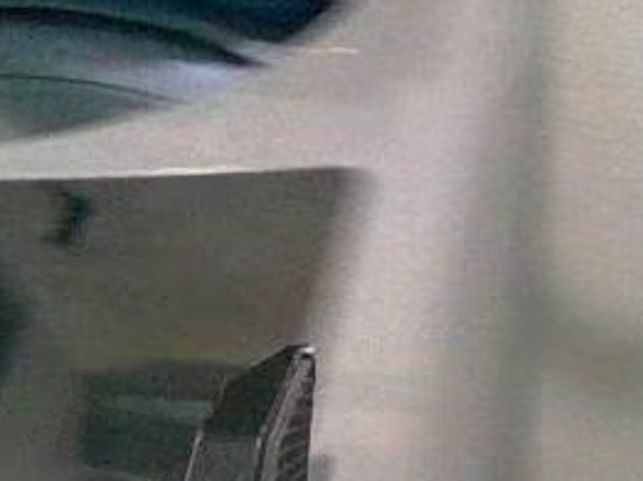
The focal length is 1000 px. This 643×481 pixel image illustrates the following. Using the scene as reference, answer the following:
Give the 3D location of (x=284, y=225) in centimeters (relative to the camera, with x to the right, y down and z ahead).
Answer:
(-0.6, -0.3, 16.7)

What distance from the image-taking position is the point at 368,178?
16.7 centimetres

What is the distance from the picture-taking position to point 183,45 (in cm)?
48.1

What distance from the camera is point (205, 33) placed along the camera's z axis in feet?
1.55

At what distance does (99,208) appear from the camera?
0.550ft

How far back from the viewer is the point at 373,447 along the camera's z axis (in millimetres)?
128

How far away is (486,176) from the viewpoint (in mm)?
165

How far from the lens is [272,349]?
15.3cm

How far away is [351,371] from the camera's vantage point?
0.14 metres

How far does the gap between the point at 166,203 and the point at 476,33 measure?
0.07 metres

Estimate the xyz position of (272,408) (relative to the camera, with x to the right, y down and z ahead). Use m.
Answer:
(-0.005, 0.016, 0.094)

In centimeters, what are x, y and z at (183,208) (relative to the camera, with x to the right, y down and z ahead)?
(-2.3, -0.5, 16.9)

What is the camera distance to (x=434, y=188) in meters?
0.16

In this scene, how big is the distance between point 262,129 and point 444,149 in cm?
3.6
